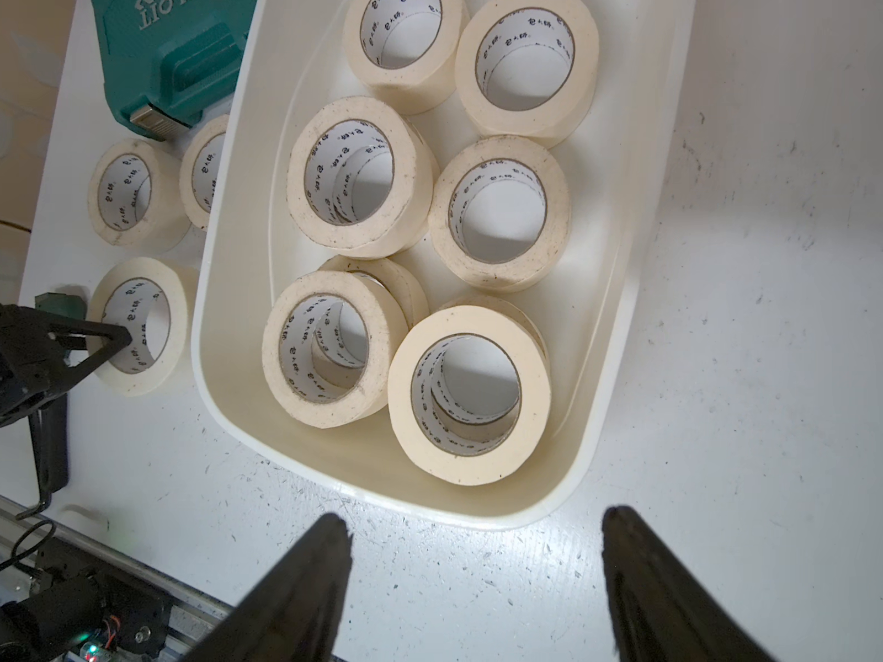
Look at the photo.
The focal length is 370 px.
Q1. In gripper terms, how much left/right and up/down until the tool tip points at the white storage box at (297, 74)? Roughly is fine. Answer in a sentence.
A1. Getting the TCP in line with the white storage box takes 16 cm left and 13 cm up.

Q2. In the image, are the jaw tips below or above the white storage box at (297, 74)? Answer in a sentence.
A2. In the image, the jaw tips are below the white storage box at (297, 74).

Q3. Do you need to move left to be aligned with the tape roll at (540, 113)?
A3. No.

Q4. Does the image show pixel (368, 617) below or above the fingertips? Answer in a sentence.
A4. Pixel (368, 617) appears below the fingertips in the image.

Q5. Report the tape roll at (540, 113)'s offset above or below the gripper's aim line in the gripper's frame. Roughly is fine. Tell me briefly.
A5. Move 10 cm up.

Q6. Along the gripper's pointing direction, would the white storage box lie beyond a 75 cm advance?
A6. No.

